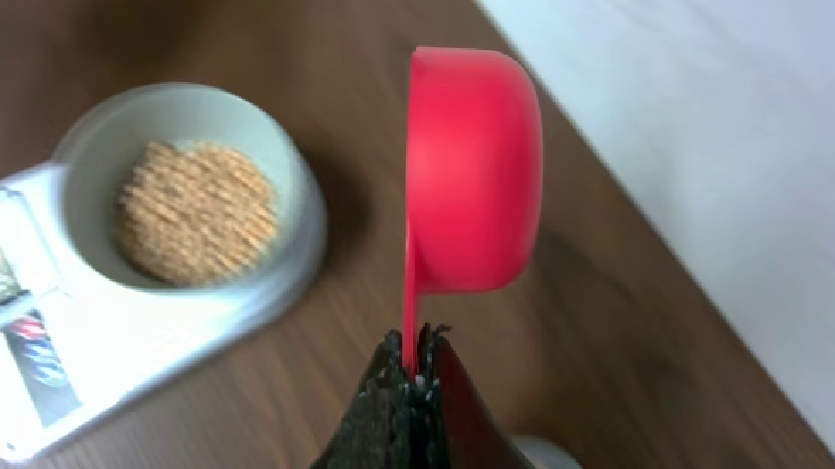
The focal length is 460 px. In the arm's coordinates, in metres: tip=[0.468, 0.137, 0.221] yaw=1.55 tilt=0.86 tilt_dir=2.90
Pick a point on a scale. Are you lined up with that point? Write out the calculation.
Scale: at (70, 340)
Where the gripper would land if lowered vertically: (399, 380)
Offset right in the picture ≈ -0.143 m
Offset up in the picture ≈ 0.026 m
Picture right, in the arm's axes = (cos(yaw), sin(yaw)) = (cos(1.55), sin(1.55)) = (0.021, 1.000)
Picture up, in the arm's axes = (-sin(yaw), cos(yaw)) = (-1.000, 0.021)
Move = offset right × picture right + offset up × picture up = -0.143 × (0.021, 1.000) + 0.026 × (-1.000, 0.021) = (-0.029, -0.142) m
Target = tip + move = (0.468, 0.137) + (-0.029, -0.142) = (0.439, -0.005) m
Length of the move = √((-0.029)² + (-0.142)²) = 0.145 m
Lined up (within 0.02 m)? 0.145 ≥ 0.02, so no
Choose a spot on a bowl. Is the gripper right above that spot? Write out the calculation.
Bowl: at (180, 114)
Where the gripper would land if lowered vertically: (399, 380)
Offset right in the picture ≈ -0.096 m
Offset up in the picture ≈ 0.153 m
Picture right, in the arm's axes = (cos(yaw), sin(yaw)) = (cos(1.55), sin(1.55)) = (0.021, 1.000)
Picture up, in the arm's axes = (-sin(yaw), cos(yaw)) = (-1.000, 0.021)
Move = offset right × picture right + offset up × picture up = -0.096 × (0.021, 1.000) + 0.153 × (-1.000, 0.021) = (-0.155, -0.093) m
Target = tip + move = (0.468, 0.137) + (-0.155, -0.093) = (0.313, 0.044) m
Length of the move = √((-0.155)² + (-0.093)²) = 0.181 m
Lined up (within 0.02 m)? 0.181 ≥ 0.02, so no
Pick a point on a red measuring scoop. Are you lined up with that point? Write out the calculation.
Red measuring scoop: at (476, 136)
Where the gripper would land if lowered vertically: (399, 380)
Offset right in the picture ≈ 0.010 m
Offset up in the picture ≈ 0.045 m
Picture right, in the arm's axes = (cos(yaw), sin(yaw)) = (cos(1.55), sin(1.55)) = (0.021, 1.000)
Picture up, in the arm's axes = (-sin(yaw), cos(yaw)) = (-1.000, 0.021)
Move = offset right × picture right + offset up × picture up = 0.010 × (0.021, 1.000) + 0.045 × (-1.000, 0.021) = (-0.045, 0.011) m
Target = tip + move = (0.468, 0.137) + (-0.045, 0.011) = (0.423, 0.148) m
Length of the move = √((-0.045)² + 0.011²) = 0.046 m
Lined up (within 0.02 m)? 0.046 ≥ 0.02, so no
